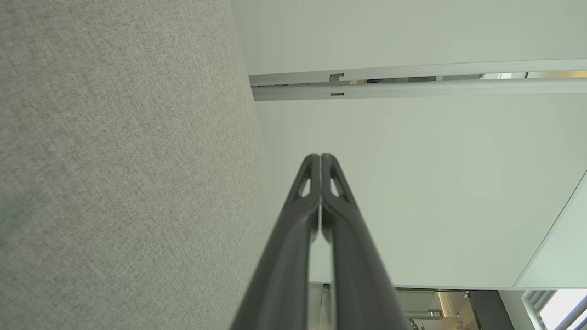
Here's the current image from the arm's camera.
the surface at (557, 95) z distance from camera	59.1 centimeters
camera range to the surface at (571, 89)	57.9 centimeters
proximity winner the surface at (321, 1) vs the surface at (175, 165)	the surface at (175, 165)
the surface at (64, 84) distance from viewpoint	13.7 centimeters
measured depth of the surface at (125, 321)	17.8 centimeters
the surface at (281, 8) z-depth	57.7 centimeters
